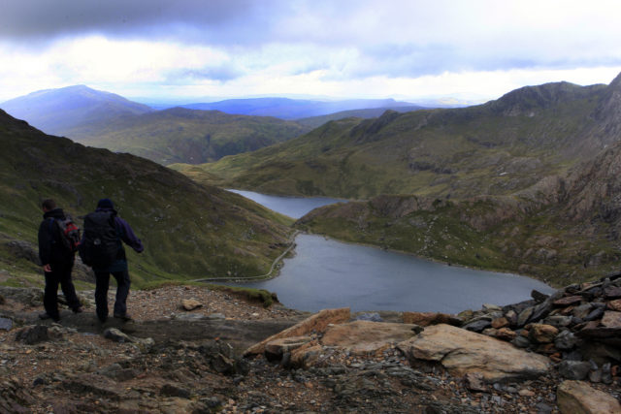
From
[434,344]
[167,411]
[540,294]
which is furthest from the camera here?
[540,294]

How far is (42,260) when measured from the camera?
14.6m

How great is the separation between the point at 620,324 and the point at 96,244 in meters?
18.4

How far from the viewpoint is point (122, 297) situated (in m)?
15.9

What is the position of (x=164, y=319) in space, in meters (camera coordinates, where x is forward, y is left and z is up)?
(18.14, 7.18, -5.53)

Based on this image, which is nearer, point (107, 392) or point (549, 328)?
point (107, 392)

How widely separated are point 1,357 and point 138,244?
18.1 feet

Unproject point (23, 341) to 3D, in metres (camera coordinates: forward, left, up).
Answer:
(12.63, 9.82, -4.62)

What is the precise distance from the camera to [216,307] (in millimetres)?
24875

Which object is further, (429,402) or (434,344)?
(434,344)

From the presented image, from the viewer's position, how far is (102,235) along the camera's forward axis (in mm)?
14203

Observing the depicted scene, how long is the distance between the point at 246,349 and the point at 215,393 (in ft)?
15.5

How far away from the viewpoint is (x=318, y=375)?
12758 millimetres

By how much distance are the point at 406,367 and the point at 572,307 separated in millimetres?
7481

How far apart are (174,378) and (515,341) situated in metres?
12.2

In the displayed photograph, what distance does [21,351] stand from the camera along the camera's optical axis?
11.7 m

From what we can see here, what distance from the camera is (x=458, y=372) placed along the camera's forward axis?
12.3 m

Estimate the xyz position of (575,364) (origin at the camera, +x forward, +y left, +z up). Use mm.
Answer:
(11539, -8298, -4915)

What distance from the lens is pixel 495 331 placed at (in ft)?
49.4

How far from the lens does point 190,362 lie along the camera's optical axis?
42.9ft

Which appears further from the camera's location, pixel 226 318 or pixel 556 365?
pixel 226 318

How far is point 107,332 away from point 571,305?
60.7ft

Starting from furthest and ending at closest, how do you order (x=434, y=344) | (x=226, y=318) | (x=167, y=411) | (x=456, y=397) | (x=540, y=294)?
(x=226, y=318), (x=540, y=294), (x=434, y=344), (x=456, y=397), (x=167, y=411)
